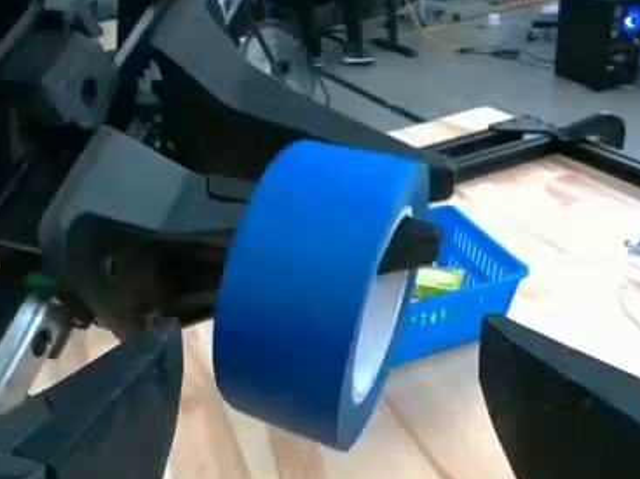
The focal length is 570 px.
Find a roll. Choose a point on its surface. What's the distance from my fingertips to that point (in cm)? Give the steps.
Where the fingertips would meet: pixel (347, 350), depth ≈ 10.9 cm
Roll: pixel (320, 291), depth ≈ 9.4 cm
Ahead = object depth - fingertip depth = 9.4 - 10.9 = -1.5 cm
Right of the fingertips ≈ -0.6 cm
Down from the fingertips ≈ -1.2 cm
Total distance = √(ahead² + right² + down²) = √((-1.5)² + (-0.6)² + (-1.2)²) = 2.0 cm
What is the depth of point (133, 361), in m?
0.085
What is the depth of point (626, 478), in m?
0.070
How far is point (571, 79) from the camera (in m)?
3.185
